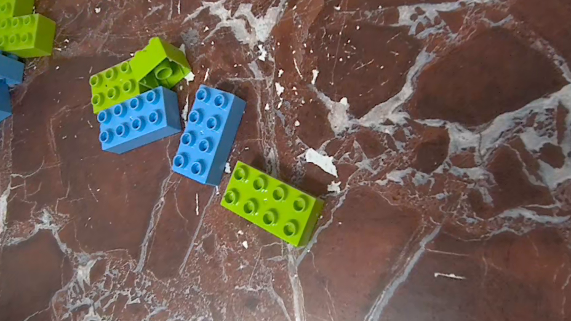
Q1. Is the blue brick at <212, 123> narrower than 20 mm or not? Reply YES or NO.
A1. NO

Q2. how far and which way, in camera directions (left/right, up/down, forward/back), is the green brick at <274, 205> from the blue brick at <212, 123>? Roughly is fine.
A2. right by 46 mm, down by 52 mm and back by 27 mm

